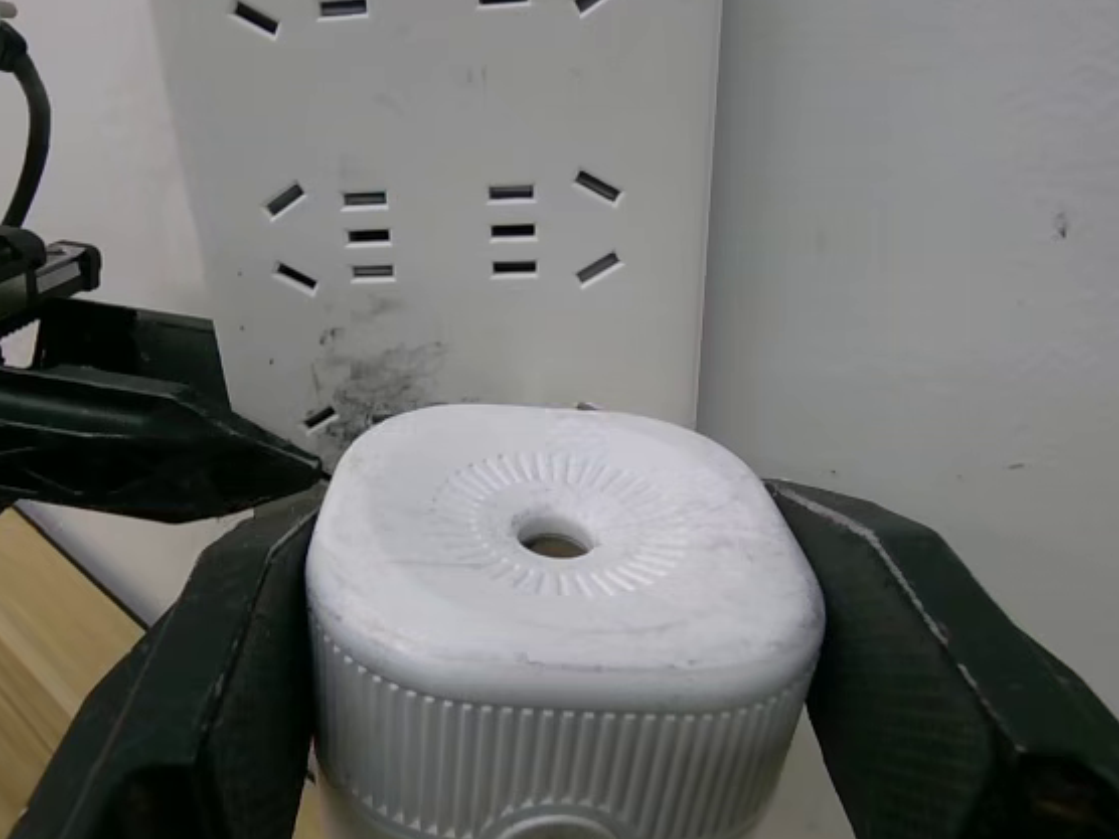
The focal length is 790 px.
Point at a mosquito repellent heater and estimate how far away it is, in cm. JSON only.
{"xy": [558, 646], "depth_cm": 6.9}
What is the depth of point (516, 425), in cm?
10.7
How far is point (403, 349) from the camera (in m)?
0.129
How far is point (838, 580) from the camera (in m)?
0.082
